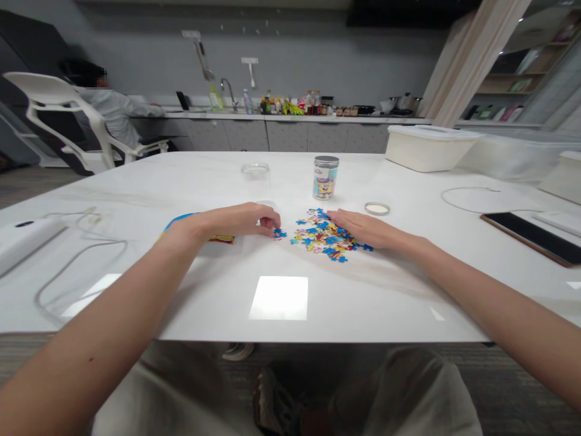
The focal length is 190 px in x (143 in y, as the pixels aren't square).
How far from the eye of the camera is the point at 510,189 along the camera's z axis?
1.561 feet

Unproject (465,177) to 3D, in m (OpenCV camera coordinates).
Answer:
(0.576, -0.176, 0.562)

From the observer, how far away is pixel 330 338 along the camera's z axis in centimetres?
19.3

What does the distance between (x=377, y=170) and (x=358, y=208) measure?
1.163 feet

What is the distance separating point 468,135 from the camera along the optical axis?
0.499 metres

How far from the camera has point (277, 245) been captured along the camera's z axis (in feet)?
1.057

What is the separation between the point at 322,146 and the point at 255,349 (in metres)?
2.120

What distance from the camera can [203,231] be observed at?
245 mm

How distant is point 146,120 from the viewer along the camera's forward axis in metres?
1.884

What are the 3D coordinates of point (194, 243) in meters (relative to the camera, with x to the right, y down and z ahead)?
(-0.112, 0.040, 0.237)

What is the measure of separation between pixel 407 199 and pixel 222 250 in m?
0.441

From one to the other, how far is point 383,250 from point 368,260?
0.042m

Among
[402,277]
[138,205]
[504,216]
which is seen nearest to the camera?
[402,277]

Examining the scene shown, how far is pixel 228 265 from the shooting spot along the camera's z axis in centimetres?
29.3

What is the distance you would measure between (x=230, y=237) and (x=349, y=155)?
70.9 cm

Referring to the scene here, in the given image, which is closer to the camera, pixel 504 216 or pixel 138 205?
pixel 504 216

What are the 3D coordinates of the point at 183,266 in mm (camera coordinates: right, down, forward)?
(-121, 73, 229)

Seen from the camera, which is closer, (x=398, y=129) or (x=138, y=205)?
(x=138, y=205)

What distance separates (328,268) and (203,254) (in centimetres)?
20.2

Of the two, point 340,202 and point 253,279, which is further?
point 340,202

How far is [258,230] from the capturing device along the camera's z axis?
1.038 feet

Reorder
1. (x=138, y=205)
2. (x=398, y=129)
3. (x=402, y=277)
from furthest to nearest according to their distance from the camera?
(x=398, y=129) → (x=138, y=205) → (x=402, y=277)

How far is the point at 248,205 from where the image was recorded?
0.299m
